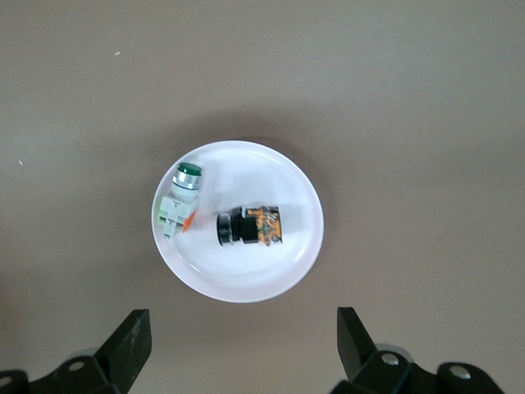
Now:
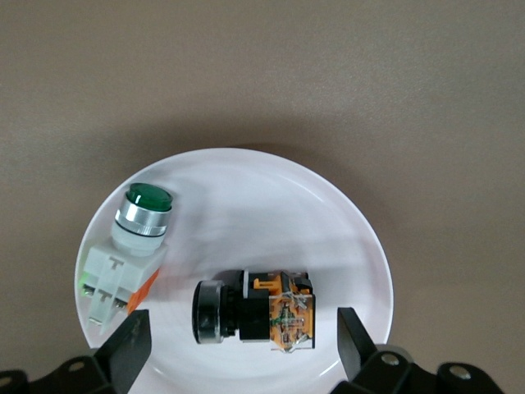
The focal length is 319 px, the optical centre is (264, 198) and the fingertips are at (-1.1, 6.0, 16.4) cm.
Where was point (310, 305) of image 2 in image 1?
[277, 220]
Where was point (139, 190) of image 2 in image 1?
[185, 166]
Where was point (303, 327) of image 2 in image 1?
[275, 232]
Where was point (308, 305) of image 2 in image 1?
[276, 220]
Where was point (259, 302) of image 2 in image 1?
[251, 219]
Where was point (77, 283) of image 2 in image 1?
[153, 217]
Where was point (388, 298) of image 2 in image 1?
[320, 221]
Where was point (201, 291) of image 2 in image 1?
[220, 218]
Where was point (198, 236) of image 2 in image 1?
[216, 190]
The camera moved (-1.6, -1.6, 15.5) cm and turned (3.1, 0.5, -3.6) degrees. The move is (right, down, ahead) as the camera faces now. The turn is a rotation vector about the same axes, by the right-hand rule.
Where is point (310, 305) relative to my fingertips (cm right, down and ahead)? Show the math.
Match in image 1: (277, 220)
Lens distortion: small
With the camera's turn undone = (277, 220) rotated by (-3.1, -0.5, 3.6) degrees = (272, 238)
Disparity in y = 238 - 305 = -67 px
Pixels from centre = 238 - 198 = 40 px
Depth = (focal length * move down - pixels from centre * move ahead) / disparity = (319 * (-1.6) - 40 * 15.5) / (-67) = (-510.4 - 620) / (-67) = -1130.4 / (-67) = 16.9 cm
Right of the camera = (x - centre x) * depth / focal length = (310 - 264) * 16.9 / 319 = 2.4 cm
Down from the camera = (y - centre y) * depth / focal length = (305 - 198) * 16.9 / 319 = 5.7 cm
From the fingertips = (right, down, depth) - fingertips = (2.4, 5.7, 16.9) - (-1.1, 6.0, 16.4) = (3.5, -0.3, 0.5) cm
If I closed now, would that point be between the fingertips? maybe
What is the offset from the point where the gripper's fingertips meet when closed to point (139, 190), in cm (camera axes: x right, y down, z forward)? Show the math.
Match in image 1: (185, 166)
Lens distortion: small
With the camera's turn undone = (185, 166) rotated by (-3.1, -0.5, 3.6) degrees = (184, 178)
Disparity in x = 184 - 139 = 45 px
Pixels from centre = 184 - 264 = -80 px
Depth = (focal length * move right - pixels from centre * move ahead) / disparity = (319 * (-1.6) - (-80) * 15.5) / 45 = (-510.4 - (-1240)) / 45 = 729.6 / 45 = 16.2 cm
Right of the camera = (x - centre x) * depth / focal length = (139 - 264) * 16.2 / 319 = -6.3 cm
Down from the camera = (y - centre y) * depth / focal length = (190 - 198) * 16.2 / 319 = -0.4 cm
From the fingertips = (right, down, depth) - fingertips = (-6.3, -0.4, 16.2) - (-1.1, 6.0, 16.4) = (-5.2, -6.4, -0.2) cm
If I closed now, would that point be between the fingertips? no
